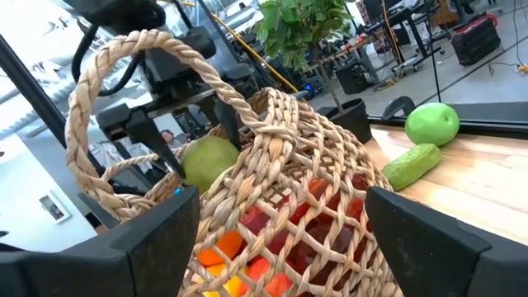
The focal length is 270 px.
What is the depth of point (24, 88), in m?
0.629
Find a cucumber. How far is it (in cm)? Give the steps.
Pixel: (412, 165)
Opposite edges: (406, 152), (421, 177)
Size in pixels = √((421 - 406)² + (177 - 152)²) = 29 px
Real size ≈ 4.6 cm
Distance = focal length × real size / size in pixels = 270 × 4.6 / 29 = 42.8 cm
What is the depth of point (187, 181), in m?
0.311
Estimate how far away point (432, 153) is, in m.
0.439
